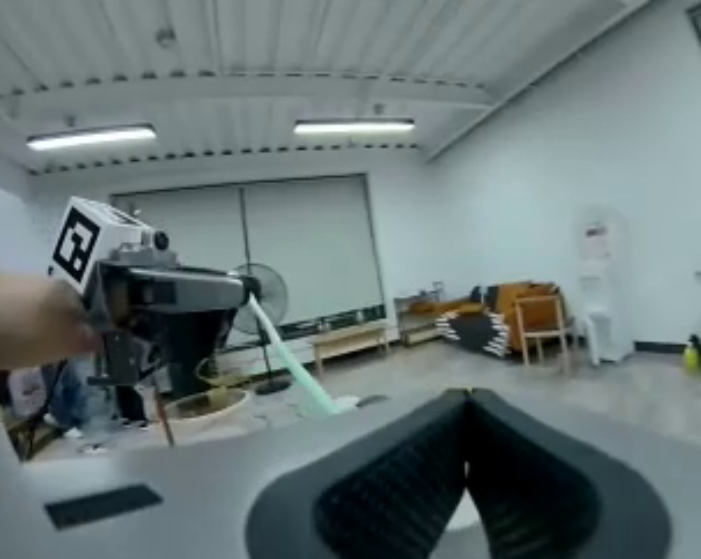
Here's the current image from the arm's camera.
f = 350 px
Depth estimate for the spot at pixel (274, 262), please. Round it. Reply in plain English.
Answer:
The camera is 5.0 meters from the spot at pixel (274, 262).
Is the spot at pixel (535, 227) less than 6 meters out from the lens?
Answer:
Yep
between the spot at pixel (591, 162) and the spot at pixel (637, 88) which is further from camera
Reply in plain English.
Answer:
My answer is the spot at pixel (591, 162).
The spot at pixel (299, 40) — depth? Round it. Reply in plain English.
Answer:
I'd say 2.4 meters.
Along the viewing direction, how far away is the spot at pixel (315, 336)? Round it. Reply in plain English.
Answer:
That's 4.9 meters.
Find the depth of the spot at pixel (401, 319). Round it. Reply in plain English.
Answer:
Close to 5.0 meters.
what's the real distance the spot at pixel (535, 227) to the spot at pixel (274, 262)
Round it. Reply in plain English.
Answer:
Roughly 3.4 meters in a straight line.
